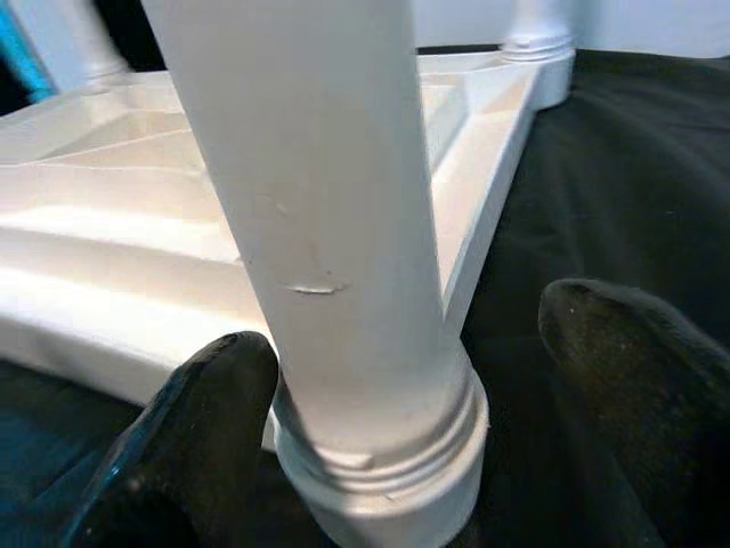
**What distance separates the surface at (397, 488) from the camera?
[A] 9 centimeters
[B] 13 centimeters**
A

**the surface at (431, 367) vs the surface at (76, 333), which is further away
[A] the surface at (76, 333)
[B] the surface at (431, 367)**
A

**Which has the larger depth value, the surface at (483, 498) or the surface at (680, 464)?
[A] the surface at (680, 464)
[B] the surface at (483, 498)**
B

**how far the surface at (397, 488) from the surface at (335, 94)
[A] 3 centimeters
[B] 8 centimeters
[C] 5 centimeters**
B

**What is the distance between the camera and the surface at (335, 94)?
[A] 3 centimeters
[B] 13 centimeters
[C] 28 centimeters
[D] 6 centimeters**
D

